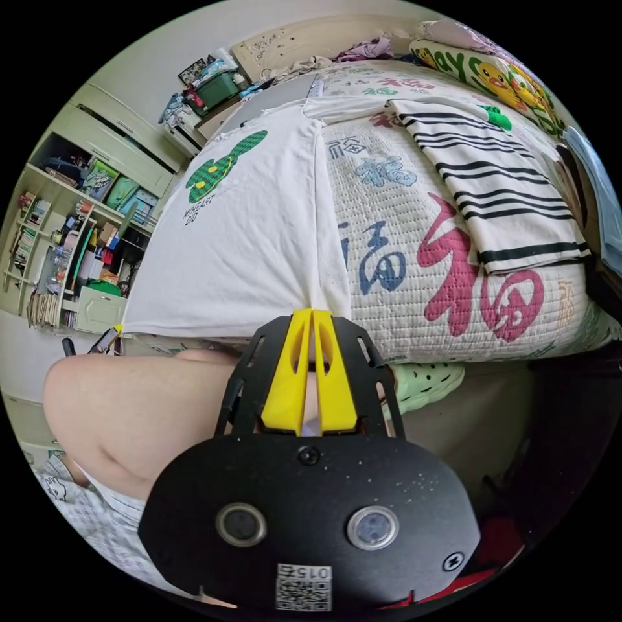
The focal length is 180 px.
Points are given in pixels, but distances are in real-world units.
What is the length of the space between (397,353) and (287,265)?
0.20m

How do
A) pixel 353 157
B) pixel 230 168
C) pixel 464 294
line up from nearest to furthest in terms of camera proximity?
pixel 464 294
pixel 353 157
pixel 230 168

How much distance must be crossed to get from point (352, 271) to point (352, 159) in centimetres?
23.1

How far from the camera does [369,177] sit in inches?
9.41

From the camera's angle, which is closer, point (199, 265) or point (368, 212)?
point (368, 212)

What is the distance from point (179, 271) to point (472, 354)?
0.56 meters

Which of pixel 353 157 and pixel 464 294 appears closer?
pixel 464 294

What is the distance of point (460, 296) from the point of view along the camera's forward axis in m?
0.18

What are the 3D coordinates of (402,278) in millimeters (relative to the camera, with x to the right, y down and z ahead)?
(108, -46, 206)

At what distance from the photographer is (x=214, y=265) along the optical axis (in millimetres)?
297

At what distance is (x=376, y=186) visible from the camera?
233 mm

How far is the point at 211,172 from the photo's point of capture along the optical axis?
408mm

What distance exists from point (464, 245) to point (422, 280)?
8.2 centimetres

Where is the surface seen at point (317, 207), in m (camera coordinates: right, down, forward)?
(0.006, -0.172, 0.260)

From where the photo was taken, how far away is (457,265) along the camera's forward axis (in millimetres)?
180

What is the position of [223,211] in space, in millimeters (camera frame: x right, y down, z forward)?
(-192, -223, 325)

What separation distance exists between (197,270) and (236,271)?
0.11 m

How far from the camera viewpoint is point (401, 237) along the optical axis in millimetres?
210

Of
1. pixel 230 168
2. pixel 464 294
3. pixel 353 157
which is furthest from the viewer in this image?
pixel 230 168

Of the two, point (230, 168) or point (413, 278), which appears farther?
point (230, 168)

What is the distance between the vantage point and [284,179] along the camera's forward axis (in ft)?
0.94

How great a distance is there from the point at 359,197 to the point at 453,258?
0.532 feet

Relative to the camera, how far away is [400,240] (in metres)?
0.21
